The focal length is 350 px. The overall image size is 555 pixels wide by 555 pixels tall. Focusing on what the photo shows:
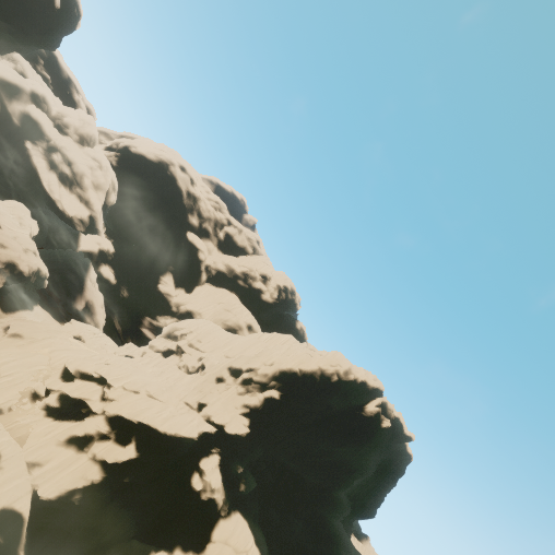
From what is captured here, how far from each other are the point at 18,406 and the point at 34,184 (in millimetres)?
55340

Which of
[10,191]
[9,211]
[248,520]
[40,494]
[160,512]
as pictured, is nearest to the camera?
[40,494]

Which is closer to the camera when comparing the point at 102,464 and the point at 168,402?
the point at 102,464

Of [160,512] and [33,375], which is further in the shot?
[33,375]

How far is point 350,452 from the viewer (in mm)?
45835

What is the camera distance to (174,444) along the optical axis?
114 ft

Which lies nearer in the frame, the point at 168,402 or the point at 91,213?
the point at 168,402

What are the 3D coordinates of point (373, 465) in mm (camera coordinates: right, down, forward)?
(13259, 26543, 48143)

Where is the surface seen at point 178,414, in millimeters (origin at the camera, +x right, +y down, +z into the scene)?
(-11289, 15610, 37969)

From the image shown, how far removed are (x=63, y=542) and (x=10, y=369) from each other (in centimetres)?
1881

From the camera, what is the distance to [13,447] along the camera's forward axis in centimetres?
2988

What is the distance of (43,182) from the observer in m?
67.7

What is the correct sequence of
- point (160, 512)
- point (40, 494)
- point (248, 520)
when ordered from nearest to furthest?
point (40, 494), point (160, 512), point (248, 520)

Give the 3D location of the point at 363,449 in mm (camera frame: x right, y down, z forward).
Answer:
(11280, 23027, 45792)

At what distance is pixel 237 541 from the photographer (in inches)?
1347

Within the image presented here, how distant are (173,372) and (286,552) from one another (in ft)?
93.7

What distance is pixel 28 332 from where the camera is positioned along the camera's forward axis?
43.3 meters

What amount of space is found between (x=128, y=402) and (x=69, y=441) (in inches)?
256

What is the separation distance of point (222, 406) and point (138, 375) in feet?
38.3

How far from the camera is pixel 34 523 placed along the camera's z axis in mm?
28350

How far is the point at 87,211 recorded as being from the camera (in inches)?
2893

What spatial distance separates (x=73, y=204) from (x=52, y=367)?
4215 centimetres

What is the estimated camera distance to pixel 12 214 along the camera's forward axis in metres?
55.3
